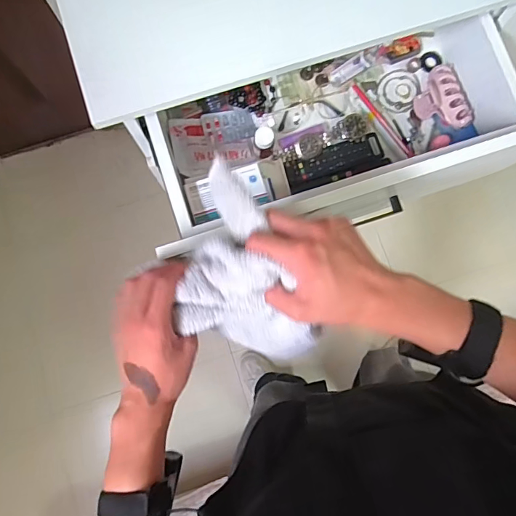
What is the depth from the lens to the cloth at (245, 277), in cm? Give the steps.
Edges: (224, 159), (226, 337)
Physical size across the line of sight ≈ 17.3 cm
Size in pixels = sqrt((226 - 224)^2 + (337 - 159)^2) = 178 px
Focal length ≈ 440 px
Distance = focal length * physical size / size in pixels = 440 * 17.3 / 178 = 42.8 cm
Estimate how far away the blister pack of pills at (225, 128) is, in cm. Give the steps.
Edges: (203, 131), (254, 122)
Physical size across the line of sight ≈ 8.1 cm
Size in pixels = sqrt((254 - 203)^2 + (131 - 122)^2) = 52 px
Distance = focal length * physical size / size in pixels = 440 * 8.1 / 52 = 68.5 cm
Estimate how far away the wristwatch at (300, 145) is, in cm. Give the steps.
Edges: (274, 158), (325, 140)
Physical size across the line of sight ≈ 8.3 cm
Size in pixels = sqrt((325 - 274)^2 + (158 - 140)^2) = 54 px
Distance = focal length * physical size / size in pixels = 440 * 8.3 / 54 = 67.6 cm
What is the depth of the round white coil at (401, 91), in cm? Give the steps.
Edges: (376, 91), (421, 91)
Physical size across the line of sight ≈ 7.1 cm
Size in pixels = 421 - 376 = 45 px
Distance = focal length * physical size / size in pixels = 440 * 7.1 / 45 = 69.4 cm
